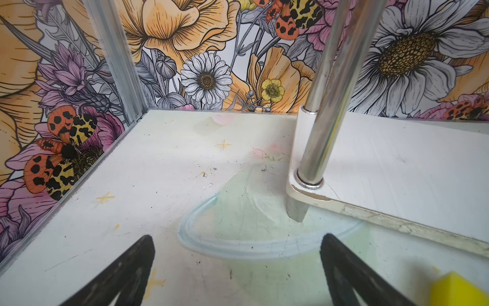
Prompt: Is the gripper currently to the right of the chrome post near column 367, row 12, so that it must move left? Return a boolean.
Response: False

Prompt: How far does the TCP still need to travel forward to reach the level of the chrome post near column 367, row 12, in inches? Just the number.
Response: 2.2

